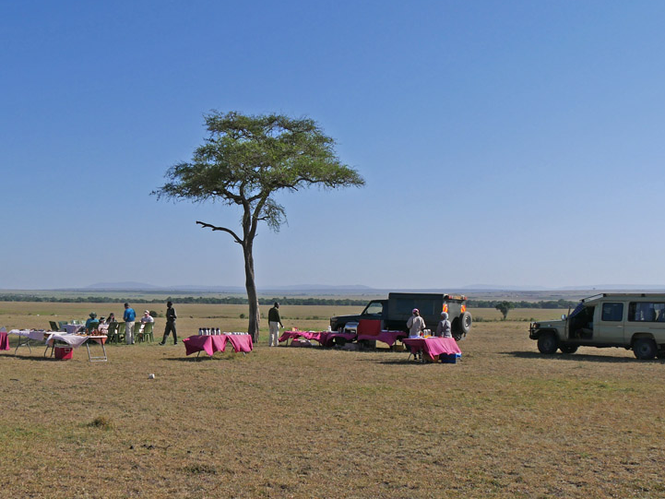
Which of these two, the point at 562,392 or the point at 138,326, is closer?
the point at 562,392

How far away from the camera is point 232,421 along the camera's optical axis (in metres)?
9.85

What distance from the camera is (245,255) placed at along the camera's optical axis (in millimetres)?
29936

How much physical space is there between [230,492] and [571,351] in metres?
18.1

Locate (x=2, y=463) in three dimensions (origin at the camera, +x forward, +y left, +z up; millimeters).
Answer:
(7256, 3415, -2215)

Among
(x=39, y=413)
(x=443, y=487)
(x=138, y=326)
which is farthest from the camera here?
(x=138, y=326)

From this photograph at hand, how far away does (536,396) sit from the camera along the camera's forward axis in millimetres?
12445

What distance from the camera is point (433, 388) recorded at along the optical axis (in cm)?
1333

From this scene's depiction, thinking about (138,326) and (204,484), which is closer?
(204,484)

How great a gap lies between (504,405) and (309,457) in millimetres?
4761

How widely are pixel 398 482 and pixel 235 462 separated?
187 cm

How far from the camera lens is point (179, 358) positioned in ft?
61.7

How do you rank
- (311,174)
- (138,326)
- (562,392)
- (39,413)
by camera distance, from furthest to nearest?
(311,174), (138,326), (562,392), (39,413)

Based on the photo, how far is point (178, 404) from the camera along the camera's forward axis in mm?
11232

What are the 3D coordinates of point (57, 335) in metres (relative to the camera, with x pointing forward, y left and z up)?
(17.20, 6.72, -2.10)

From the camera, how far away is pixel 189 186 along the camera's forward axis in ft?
95.7

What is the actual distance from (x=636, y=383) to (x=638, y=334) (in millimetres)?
5952

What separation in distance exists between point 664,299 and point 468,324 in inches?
253

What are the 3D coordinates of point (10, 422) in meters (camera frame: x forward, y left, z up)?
(9.38, 4.30, -2.32)

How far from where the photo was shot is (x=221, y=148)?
93.0ft

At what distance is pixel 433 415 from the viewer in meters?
10.4

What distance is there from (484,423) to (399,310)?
12925 millimetres
